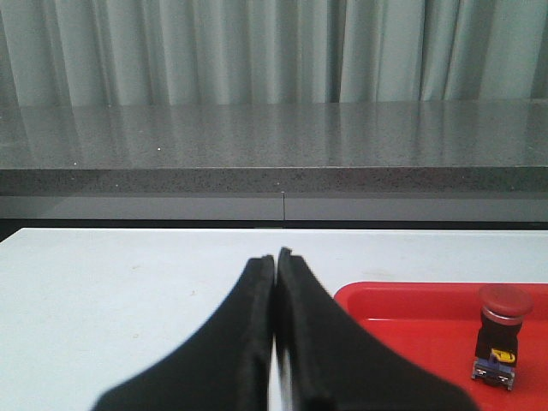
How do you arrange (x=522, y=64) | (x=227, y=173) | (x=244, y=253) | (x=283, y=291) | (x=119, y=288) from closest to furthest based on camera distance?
(x=283, y=291) < (x=119, y=288) < (x=244, y=253) < (x=227, y=173) < (x=522, y=64)

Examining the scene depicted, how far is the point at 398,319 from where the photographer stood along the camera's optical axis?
42.7cm

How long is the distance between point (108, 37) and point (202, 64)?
263 millimetres

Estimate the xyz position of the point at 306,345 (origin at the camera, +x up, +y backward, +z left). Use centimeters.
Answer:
(-2.8, -7.4, -0.6)

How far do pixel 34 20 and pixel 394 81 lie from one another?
1020 mm

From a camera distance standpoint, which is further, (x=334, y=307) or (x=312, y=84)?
(x=312, y=84)

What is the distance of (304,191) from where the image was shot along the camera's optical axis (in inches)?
24.62

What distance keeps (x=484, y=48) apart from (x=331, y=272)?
94.5cm

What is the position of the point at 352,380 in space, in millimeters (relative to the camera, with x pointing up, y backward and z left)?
(-29, -62, -11)

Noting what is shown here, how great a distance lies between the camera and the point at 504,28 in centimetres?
112.4

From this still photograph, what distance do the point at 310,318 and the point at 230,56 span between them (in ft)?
3.844

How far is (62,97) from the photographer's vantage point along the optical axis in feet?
4.129

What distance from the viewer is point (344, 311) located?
0.087 metres

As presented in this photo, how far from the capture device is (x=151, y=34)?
3.893 ft

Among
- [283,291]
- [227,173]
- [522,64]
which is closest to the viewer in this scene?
[283,291]

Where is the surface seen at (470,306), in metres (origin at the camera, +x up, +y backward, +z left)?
(-0.120, -0.421, -0.195)

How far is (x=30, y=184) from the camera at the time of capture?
0.656 m

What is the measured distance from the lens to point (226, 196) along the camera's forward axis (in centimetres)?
64.2

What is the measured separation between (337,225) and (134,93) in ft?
2.725

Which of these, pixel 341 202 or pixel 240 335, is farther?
pixel 341 202

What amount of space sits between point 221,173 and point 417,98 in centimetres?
76.3

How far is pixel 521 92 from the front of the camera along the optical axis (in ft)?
3.781

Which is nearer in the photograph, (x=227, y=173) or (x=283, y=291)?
(x=283, y=291)
